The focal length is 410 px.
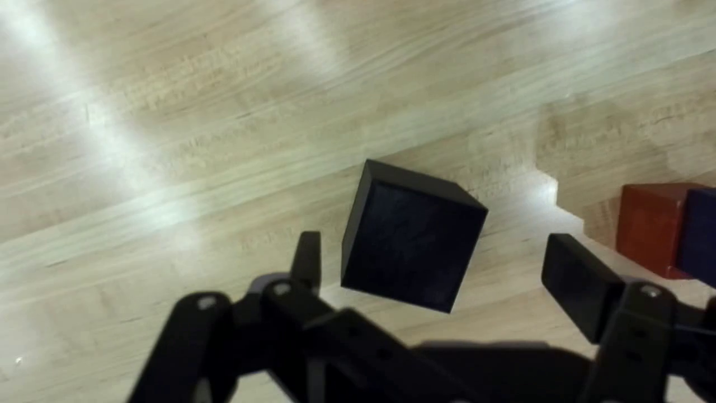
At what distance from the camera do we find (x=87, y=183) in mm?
291

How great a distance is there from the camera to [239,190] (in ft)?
0.957

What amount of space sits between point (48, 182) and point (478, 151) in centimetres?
30.3

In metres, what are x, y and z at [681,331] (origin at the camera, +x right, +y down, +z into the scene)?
(0.086, 0.035, 0.110)

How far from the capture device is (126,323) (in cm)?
32.0

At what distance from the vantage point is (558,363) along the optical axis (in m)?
0.089

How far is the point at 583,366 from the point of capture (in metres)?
0.089

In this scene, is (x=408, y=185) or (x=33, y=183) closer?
(x=408, y=185)

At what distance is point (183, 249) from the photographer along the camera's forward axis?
304 millimetres

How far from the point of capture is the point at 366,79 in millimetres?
272

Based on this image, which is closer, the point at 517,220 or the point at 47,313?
the point at 517,220

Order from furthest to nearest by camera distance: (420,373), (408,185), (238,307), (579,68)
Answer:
(579,68) > (408,185) > (238,307) > (420,373)

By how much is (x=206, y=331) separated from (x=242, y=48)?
22.0cm

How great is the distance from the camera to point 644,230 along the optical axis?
266mm

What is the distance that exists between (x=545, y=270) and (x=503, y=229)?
0.470 ft

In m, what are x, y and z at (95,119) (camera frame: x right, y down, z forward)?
(-0.179, -0.056, 0.280)

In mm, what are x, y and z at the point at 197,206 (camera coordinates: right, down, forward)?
(-116, 3, 295)

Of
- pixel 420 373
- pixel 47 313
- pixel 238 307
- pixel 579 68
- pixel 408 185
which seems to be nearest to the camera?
pixel 420 373

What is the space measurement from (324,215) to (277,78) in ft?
0.325

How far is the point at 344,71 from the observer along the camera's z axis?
271mm

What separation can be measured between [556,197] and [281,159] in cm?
19.6

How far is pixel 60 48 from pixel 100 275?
16.1cm

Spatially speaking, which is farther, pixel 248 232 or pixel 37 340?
pixel 37 340
